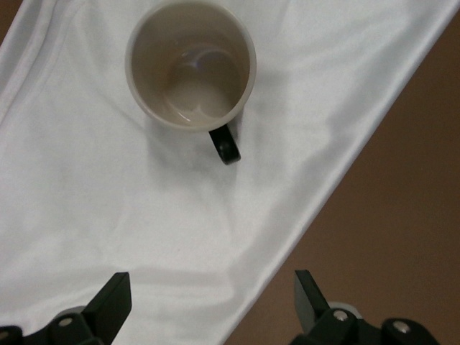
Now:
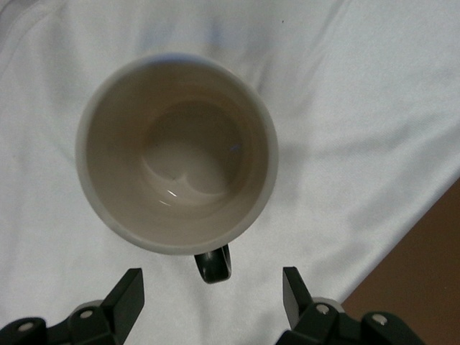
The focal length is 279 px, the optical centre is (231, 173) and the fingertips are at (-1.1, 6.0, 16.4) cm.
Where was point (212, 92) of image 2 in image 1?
[209, 33]
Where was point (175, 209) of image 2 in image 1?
[195, 126]
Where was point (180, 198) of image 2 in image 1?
[198, 122]
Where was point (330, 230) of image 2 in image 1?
[317, 132]
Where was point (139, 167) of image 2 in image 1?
[165, 104]
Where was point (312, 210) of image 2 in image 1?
[300, 119]
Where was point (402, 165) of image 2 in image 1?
[366, 71]
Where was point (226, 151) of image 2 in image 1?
[227, 82]
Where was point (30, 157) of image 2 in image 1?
[86, 111]
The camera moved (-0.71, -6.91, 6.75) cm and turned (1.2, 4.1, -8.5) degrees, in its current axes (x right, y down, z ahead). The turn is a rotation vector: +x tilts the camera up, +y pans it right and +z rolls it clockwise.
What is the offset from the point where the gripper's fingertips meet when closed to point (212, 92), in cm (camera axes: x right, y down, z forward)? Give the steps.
In image 1: (209, 33)
Lens distortion: small
With the camera's turn undone = (209, 33) rotated by (-1.2, -4.1, 8.5) degrees = (210, 36)
Parallax in y = 36 - 92 = -56 px
Pixels from centre = 36 - 173 = -137 px
Depth = (focal length * move down - pixels from centre * move ahead) / parallax = (279 * (-6.91) - (-137) * 6.75) / (-56) = (-1927.89 - (-924.75)) / (-56) = -1003.14 / (-56) = 17.9 cm
Right of the camera = (x - centre x) * depth / focal length = (212 - 231) * 17.9 / 279 = -1.2 cm
Down from the camera = (y - centre y) * depth / focal length = (92 - 173) * 17.9 / 279 = -5.2 cm
Offset = (right, down, depth) - fingertips = (-1.2, -5.2, 17.9) - (-1.1, 6.0, 16.4) = (-0.1, -11.2, 1.5) cm
If I closed now, would that point be between the fingertips? no
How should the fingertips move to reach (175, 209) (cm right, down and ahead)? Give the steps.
In image 1: (195, 126)
Lens distortion: small
With the camera's turn undone = (195, 126) rotated by (-1.2, -4.1, 8.5) degrees = (182, 125)
Parallax in y = 125 - 209 = -84 px
Pixels from centre = 125 - 173 = -48 px
Depth = (focal length * move down - pixels from centre * move ahead) / parallax = (279 * (-6.91) - (-48) * 6.75) / (-84) = (-1927.89 - (-324)) / (-84) = -1603.89 / (-84) = 19.1 cm
Right of the camera = (x - centre x) * depth / focal length = (175 - 231) * 19.1 / 279 = -3.8 cm
Down from the camera = (y - centre y) * depth / focal length = (209 - 173) * 19.1 / 279 = 2.5 cm
Offset = (right, down, depth) - fingertips = (-3.8, 2.5, 19.1) - (-1.1, 6.0, 16.4) = (-2.7, -3.5, 2.7) cm
If I closed now, would that point be between the fingertips? no
